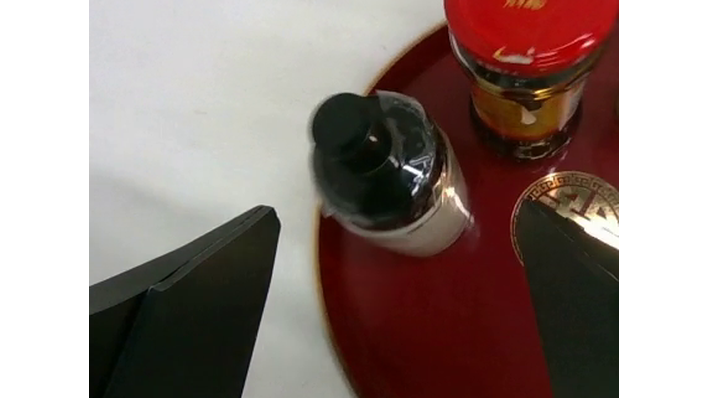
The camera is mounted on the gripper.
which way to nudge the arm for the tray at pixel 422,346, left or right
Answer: right
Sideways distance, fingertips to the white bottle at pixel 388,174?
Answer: left by 0.5cm
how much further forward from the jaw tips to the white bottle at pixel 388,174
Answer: 3.5cm
